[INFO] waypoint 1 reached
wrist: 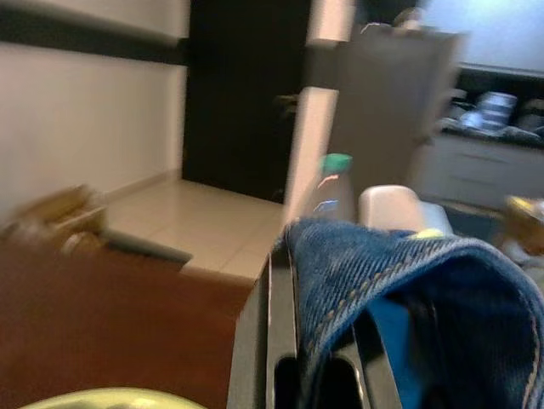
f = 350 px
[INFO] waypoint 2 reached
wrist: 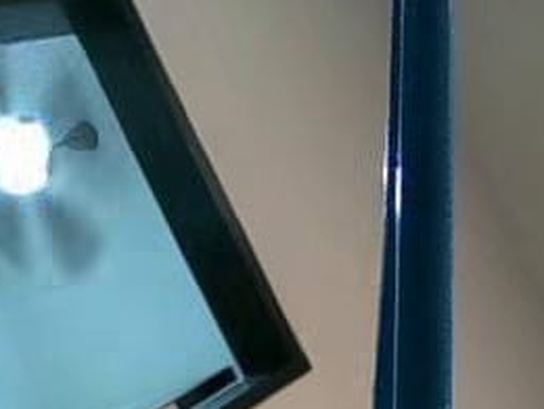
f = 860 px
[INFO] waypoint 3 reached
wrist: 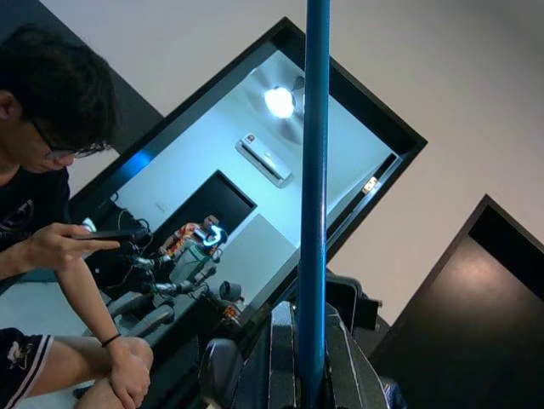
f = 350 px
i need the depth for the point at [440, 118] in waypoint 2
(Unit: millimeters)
85

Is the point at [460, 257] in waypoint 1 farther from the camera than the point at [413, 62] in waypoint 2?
Nope

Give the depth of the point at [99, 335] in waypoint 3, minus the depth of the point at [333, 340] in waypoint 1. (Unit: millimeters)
704

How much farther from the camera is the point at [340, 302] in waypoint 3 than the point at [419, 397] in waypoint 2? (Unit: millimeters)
170

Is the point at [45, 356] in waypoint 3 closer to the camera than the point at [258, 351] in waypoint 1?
Nope

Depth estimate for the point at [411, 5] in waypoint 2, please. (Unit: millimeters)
88

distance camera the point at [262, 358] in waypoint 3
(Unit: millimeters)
78

